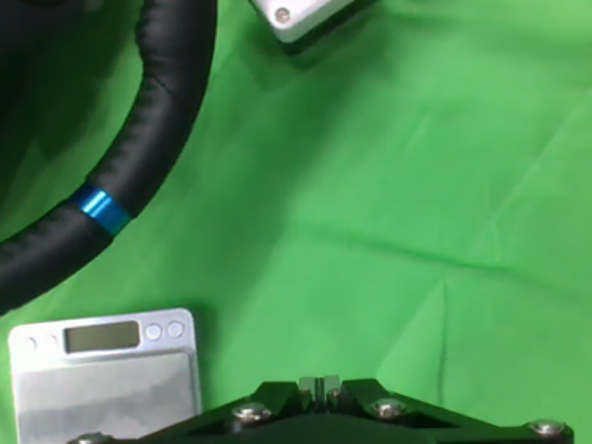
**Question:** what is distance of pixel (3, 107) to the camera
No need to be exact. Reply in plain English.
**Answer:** Its depth is about 43 cm.

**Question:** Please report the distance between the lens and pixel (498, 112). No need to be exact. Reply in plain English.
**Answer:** Somewhere near 42 cm.

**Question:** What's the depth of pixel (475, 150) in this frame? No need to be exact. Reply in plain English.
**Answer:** Roughly 42 cm from the viewpoint.

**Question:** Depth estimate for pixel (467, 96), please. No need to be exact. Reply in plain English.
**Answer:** Approximately 42 cm.

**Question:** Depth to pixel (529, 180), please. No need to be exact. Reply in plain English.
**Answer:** 42 cm or so.

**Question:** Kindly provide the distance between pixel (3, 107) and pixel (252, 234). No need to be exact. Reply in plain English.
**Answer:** Close to 16 cm.

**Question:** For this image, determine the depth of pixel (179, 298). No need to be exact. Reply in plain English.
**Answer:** Maybe 43 cm.

